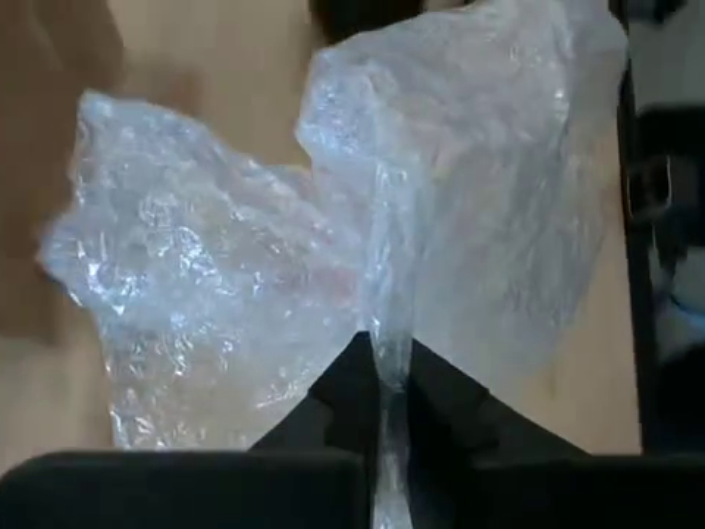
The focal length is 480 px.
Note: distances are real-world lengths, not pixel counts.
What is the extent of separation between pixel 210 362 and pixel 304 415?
0.895ft

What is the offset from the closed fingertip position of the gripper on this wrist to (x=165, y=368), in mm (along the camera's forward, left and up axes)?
(208, 134, -50)

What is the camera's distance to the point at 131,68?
1.375 ft

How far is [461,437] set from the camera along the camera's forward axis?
61mm

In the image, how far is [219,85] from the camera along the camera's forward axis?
1.403 ft

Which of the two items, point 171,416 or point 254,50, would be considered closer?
point 171,416

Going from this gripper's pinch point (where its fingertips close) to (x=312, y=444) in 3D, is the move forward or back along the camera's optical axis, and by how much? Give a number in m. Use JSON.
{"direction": "back", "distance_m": 0.051}

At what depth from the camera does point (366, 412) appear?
2.71 inches

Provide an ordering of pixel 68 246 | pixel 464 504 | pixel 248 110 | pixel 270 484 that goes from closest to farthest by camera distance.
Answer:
pixel 270 484 < pixel 464 504 < pixel 68 246 < pixel 248 110

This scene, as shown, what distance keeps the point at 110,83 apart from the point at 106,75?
0.51 inches

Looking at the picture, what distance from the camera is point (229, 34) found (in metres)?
0.45

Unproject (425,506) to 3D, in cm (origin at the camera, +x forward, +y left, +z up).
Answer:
(7.5, -1.1, -3.8)

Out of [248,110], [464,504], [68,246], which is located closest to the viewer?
[464,504]

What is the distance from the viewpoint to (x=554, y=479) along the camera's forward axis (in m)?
0.04

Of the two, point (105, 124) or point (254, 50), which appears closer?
point (105, 124)

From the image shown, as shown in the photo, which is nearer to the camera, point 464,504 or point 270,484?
point 270,484

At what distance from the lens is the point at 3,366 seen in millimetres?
335

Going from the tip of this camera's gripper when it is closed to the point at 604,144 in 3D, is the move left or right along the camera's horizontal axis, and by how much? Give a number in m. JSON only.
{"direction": "right", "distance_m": 0.238}

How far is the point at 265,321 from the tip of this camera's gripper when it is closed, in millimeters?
219

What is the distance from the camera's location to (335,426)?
0.06m

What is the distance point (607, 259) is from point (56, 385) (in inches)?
18.18

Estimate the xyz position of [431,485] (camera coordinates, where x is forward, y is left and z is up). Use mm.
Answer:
(71, -12, -33)

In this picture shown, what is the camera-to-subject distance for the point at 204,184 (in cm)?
31.7

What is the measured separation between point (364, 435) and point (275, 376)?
0.877 feet

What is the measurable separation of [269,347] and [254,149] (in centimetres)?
18.5

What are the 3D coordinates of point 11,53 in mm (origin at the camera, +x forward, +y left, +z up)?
(243, 180, 111)
